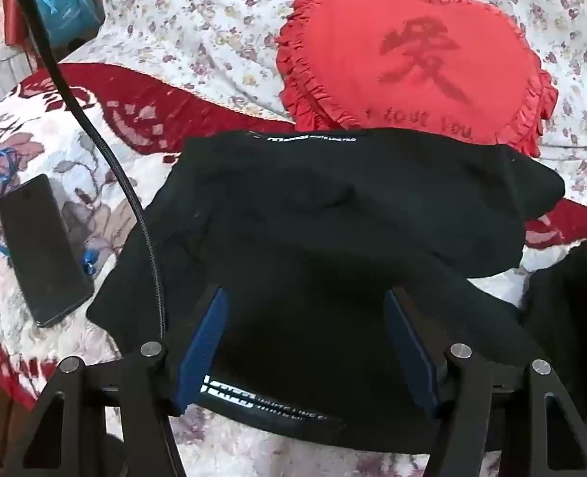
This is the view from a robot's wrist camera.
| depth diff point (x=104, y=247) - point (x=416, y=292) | 7.0 cm |
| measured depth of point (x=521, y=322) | 17.9 cm |
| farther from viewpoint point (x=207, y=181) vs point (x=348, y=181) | point (x=207, y=181) |
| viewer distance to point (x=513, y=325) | 16.6 cm |
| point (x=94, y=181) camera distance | 30.2 cm |
